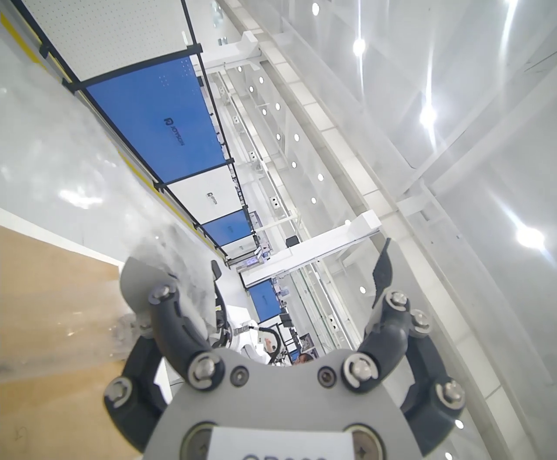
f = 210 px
Find the distance between the spot at pixel (230,361) and the camera.
=> About 0.06 metres
Find the distance between the spot at pixel (409,214) and the spot at pixel (155,328).
=> About 5.68 metres
Tell me if the spot at pixel (294,189) is farther away than the spot at pixel (264,313). Yes or no?
=> Yes
Kindly provide the distance between the spot at pixel (294,189) and the spot at pixel (230,361).
=> About 7.61 metres
Along the viewing direction, how far away is the spot at pixel (409,214)?
=> About 4.88 metres
